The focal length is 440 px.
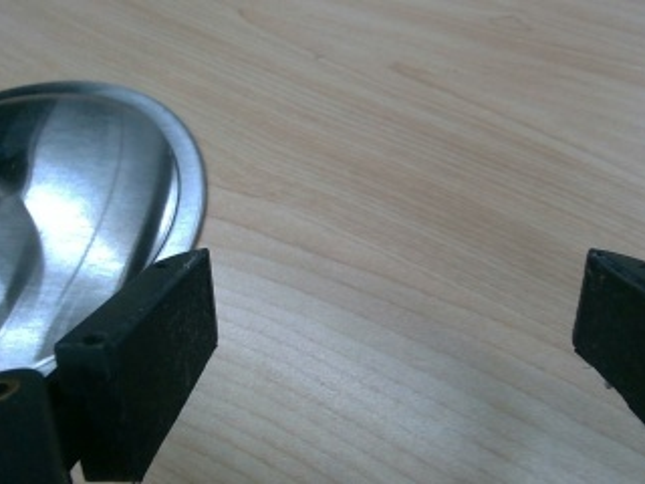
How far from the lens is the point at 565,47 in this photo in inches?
7.93

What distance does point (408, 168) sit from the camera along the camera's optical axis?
172 millimetres

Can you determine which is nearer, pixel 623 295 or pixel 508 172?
pixel 623 295

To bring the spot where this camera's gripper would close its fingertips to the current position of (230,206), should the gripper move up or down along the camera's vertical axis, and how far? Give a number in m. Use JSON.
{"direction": "up", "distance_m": 0.022}

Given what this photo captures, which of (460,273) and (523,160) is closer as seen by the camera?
(460,273)

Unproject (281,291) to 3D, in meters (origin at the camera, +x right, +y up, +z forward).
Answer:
(-0.014, -0.017, 0.150)

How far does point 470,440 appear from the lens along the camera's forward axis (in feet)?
0.398

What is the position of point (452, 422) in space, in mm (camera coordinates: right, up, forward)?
(38, -53, 124)

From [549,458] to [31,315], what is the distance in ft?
0.545

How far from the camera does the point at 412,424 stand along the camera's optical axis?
125mm

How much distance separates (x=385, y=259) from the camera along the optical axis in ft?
0.501

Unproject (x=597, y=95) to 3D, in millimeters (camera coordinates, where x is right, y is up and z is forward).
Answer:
(122, 65, 184)

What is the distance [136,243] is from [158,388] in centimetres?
9.8

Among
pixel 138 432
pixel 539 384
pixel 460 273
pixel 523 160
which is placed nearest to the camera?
pixel 138 432

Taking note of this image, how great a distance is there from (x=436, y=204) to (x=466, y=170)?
0.84 inches

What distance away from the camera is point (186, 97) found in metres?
0.201

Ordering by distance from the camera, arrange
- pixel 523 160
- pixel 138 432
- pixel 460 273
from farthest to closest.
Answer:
pixel 523 160 > pixel 460 273 > pixel 138 432

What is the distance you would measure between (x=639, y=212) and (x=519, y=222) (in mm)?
46

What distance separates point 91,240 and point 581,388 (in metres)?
0.171

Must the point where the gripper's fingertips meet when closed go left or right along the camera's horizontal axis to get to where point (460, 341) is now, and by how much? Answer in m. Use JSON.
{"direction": "right", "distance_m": 0.026}

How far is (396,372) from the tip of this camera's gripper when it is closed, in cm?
3.9

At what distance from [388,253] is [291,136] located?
0.068 m

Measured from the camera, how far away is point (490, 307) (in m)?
0.141

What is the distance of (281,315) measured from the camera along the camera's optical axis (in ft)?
0.477

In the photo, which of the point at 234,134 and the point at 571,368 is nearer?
the point at 571,368

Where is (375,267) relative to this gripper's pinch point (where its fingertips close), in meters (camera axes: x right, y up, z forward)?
(0.001, 0.000, 0.040)

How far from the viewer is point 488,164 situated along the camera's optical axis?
170 mm
